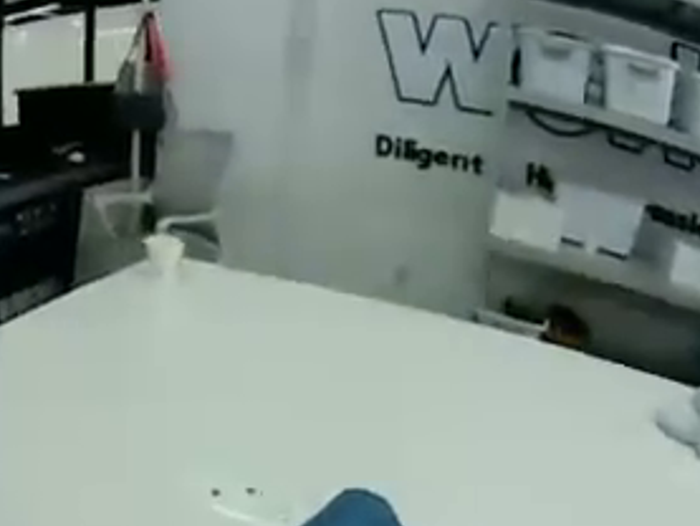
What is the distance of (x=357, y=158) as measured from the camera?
8.639 feet

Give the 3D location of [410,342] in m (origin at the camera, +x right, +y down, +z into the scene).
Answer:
(0.099, 0.124, 0.853)

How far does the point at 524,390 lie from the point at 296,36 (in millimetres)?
2129

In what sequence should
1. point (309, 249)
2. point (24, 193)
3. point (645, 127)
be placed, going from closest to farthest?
point (645, 127) < point (24, 193) < point (309, 249)

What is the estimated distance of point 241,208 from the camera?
260.3cm

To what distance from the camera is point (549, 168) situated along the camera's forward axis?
2.406 metres

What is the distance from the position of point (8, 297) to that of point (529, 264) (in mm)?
2351

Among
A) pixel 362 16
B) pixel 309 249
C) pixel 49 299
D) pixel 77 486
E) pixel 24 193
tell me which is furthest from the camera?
pixel 309 249

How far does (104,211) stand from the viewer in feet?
7.172

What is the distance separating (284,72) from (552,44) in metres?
1.215

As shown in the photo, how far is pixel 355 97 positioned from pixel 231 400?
2193 millimetres

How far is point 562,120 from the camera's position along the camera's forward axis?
2339 mm

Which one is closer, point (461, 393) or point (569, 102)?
point (461, 393)

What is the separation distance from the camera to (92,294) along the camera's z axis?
867mm

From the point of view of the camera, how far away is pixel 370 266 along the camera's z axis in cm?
273.4

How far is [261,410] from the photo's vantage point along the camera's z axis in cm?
60.5

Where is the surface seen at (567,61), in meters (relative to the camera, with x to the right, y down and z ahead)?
(0.842, -0.756, 1.793)

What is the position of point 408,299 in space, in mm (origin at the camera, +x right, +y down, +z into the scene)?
(298, 179, 2719)

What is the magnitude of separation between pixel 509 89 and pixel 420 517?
65.80 inches

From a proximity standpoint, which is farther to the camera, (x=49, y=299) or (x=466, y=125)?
(x=466, y=125)

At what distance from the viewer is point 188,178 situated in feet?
7.559

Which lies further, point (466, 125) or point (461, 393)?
point (466, 125)

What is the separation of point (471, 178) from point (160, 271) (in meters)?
1.887
